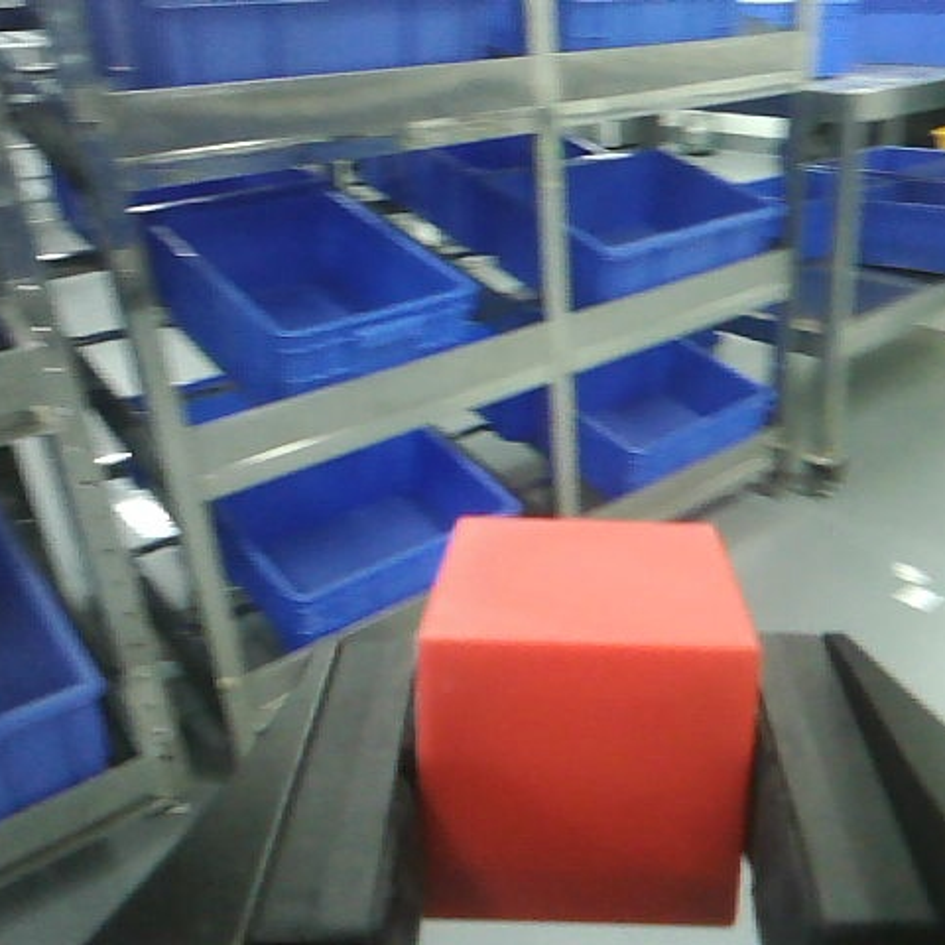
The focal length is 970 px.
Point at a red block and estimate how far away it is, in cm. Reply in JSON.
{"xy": [585, 719], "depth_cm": 9.3}
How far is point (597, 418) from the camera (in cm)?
222.1
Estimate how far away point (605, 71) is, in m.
1.50
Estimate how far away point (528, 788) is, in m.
0.10
